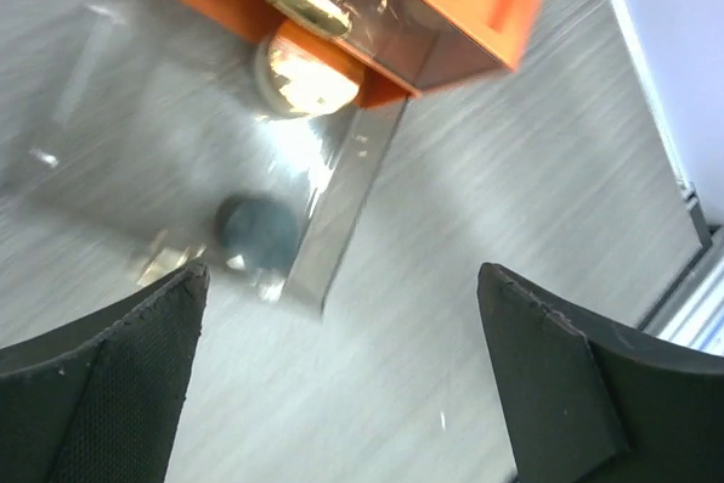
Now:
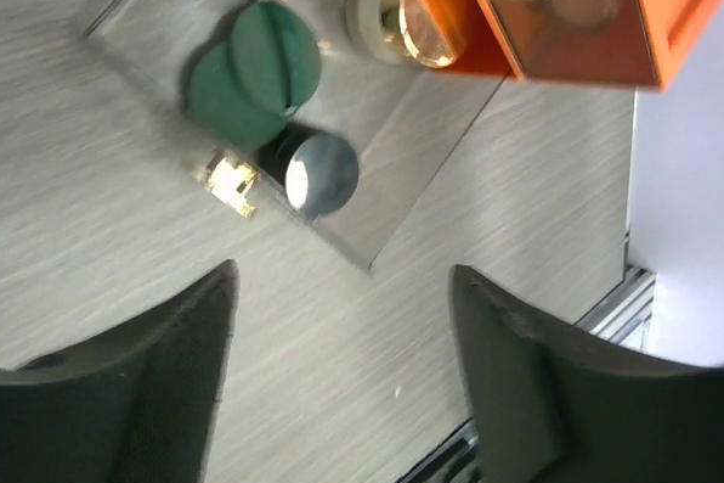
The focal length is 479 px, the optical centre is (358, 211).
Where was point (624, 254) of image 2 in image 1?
[697, 217]
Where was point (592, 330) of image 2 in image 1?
[681, 309]
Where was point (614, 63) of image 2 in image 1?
[461, 59]
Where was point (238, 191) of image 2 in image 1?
hidden
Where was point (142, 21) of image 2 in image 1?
[82, 157]
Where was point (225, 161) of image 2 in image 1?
[161, 249]
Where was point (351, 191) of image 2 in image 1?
[297, 242]
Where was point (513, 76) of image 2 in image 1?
[412, 93]
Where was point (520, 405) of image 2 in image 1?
on the gripper
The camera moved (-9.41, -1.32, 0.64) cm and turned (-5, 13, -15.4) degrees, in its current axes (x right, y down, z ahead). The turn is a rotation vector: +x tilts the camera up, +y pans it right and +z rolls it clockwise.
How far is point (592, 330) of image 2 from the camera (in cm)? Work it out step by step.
Match in image 1: (681, 309)
Lens distortion: small
Without the rotation = (681, 309) rotated by (5, -13, 15.4) degrees = (512, 317)
Disparity in x = 512 − 592 = -80 px
Pixels from centre = 512 − 358 = 154 px
Depth = (focal length × move right − pixels from centre × move ahead) ÷ disparity = (479 × (-9.41) − 154 × 0.64) ÷ (-80) = (-4507.39 − 98.56) ÷ (-80) = -4605.95 ÷ (-80) = 57.6 cm
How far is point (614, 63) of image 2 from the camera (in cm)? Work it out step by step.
Match in image 1: (461, 59)
Lens distortion: small
Without the rotation = (461, 59) rotated by (5, -13, 15.4) degrees = (395, 36)
Disparity in x = 395 − 614 = -219 px
Pixels from centre = 395 − 358 = 37 px
Depth = (focal length × move right − pixels from centre × move ahead) ÷ disparity = (479 × (-9.41) − 37 × 0.64) ÷ (-219) = (-4507.39 − 23.68) ÷ (-219) = -4531.07 ÷ (-219) = 20.7 cm
